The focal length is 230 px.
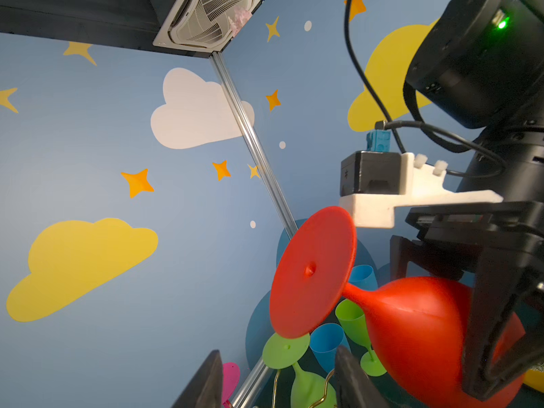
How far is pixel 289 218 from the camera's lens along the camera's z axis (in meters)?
0.889

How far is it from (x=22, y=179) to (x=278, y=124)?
63.0 centimetres

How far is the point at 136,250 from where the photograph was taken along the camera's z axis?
499 mm

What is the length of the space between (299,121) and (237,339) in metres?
0.642

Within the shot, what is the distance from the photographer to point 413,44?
555mm

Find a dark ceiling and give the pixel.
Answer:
(44, 14)

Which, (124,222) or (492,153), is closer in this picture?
(492,153)

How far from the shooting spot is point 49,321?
375 millimetres

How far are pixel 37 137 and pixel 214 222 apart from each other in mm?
379

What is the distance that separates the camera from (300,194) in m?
0.847

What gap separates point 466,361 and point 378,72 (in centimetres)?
64.5

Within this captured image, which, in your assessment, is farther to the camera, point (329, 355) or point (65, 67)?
point (65, 67)

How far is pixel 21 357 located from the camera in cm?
34.2

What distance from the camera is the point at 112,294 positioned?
0.448 metres

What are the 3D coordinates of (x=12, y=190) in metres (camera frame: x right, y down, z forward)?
(-0.425, -0.020, 0.391)

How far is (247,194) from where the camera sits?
79.0 centimetres

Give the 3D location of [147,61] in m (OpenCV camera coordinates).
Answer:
(-0.323, -0.341, 0.639)

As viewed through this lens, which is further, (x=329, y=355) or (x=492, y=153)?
(x=329, y=355)
